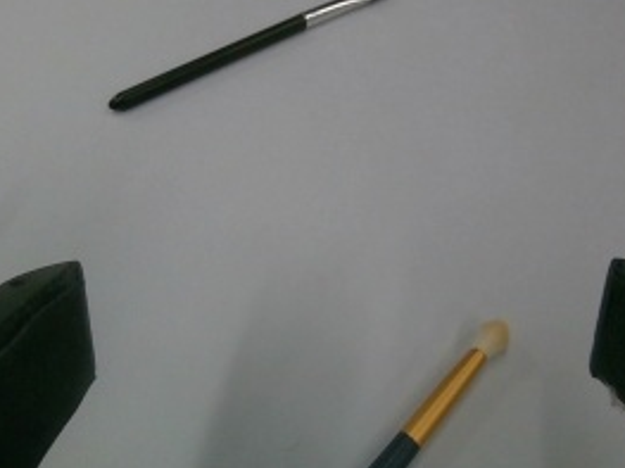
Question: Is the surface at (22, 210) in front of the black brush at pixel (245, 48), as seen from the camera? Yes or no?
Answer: Yes.

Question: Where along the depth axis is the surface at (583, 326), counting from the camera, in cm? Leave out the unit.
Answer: 17.6

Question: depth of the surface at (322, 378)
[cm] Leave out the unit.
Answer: 16.2

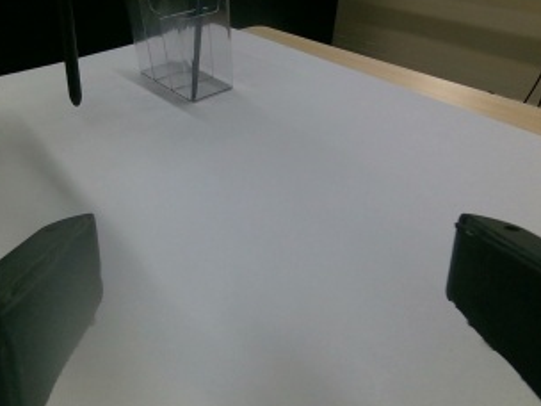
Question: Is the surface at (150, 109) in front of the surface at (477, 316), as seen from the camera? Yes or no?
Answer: No.

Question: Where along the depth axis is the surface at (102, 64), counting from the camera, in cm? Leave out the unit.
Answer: 50.9

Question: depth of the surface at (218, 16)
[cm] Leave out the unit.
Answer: 38.1

